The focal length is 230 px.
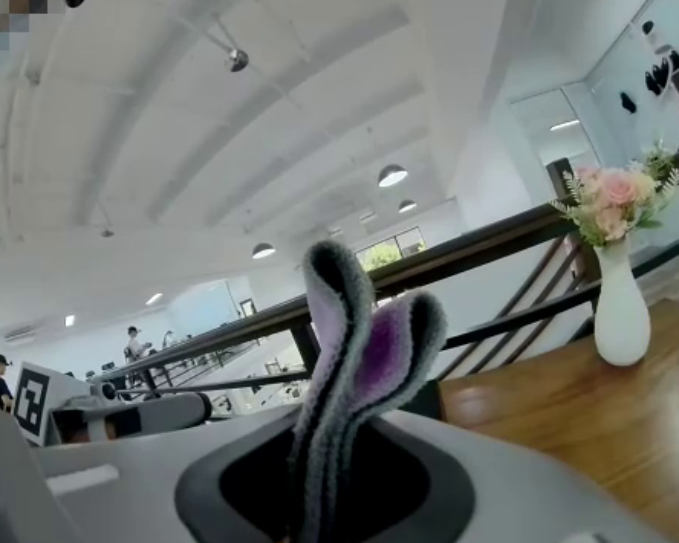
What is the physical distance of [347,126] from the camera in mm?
4776

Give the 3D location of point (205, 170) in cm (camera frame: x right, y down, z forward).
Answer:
(-291.3, -228.5, 454.8)

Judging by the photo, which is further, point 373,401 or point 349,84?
point 349,84

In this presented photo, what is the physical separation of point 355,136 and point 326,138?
672mm

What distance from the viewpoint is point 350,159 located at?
5778mm

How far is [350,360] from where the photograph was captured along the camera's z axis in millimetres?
73

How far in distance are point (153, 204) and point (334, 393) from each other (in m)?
6.484

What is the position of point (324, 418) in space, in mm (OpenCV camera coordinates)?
(-5, 51, 72)

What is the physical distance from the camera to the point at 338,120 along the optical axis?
4.556 meters

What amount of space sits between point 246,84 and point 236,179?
2488mm

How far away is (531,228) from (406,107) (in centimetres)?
531.3

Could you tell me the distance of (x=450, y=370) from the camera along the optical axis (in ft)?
6.088

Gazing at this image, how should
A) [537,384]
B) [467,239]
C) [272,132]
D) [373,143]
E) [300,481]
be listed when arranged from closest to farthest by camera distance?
1. [300,481]
2. [537,384]
3. [467,239]
4. [272,132]
5. [373,143]

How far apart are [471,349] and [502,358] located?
0.277m

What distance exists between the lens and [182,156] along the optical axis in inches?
153.97

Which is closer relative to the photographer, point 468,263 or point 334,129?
point 468,263

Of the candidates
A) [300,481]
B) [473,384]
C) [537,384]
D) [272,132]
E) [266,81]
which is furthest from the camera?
[272,132]

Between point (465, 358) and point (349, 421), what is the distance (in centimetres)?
220.6

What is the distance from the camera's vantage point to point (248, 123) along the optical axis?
155.36 inches

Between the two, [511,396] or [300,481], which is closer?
[300,481]

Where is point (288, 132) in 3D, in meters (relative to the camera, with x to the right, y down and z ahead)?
(-1.045, -2.940, 4.503)

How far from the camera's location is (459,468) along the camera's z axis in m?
0.052

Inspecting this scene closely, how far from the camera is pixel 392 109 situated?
447.9 centimetres
